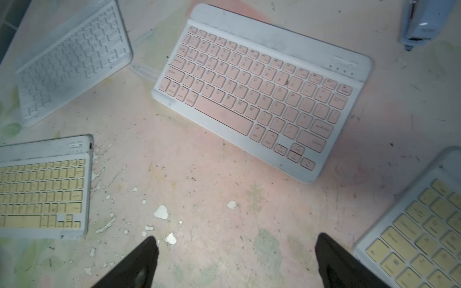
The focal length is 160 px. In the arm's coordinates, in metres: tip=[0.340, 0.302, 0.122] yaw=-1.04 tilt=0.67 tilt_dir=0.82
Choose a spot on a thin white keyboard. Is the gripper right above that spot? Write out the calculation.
Thin white keyboard: at (282, 101)
Going straight down, the gripper lands at: (252, 208)
Offset right in the picture ≈ 0.040 m
Offset up in the picture ≈ 0.124 m
Picture right, in the arm's axes = (cos(yaw), sin(yaw)) = (cos(-1.04), sin(-1.04)) = (0.506, -0.862)
Picture up, in the arm's axes = (-sin(yaw), cos(yaw)) = (0.862, 0.506)
Move = offset right * picture right + offset up * picture up = 0.040 * (0.506, -0.862) + 0.124 * (0.862, 0.506) = (0.127, 0.028) m
New position = tip + move = (0.340, 0.302) + (0.127, 0.028) = (0.467, 0.330) m
Length of the move = sqrt(0.127^2 + 0.028^2) = 0.130 m
Lined up (within 0.02 m)? 0.130 >= 0.02, so no
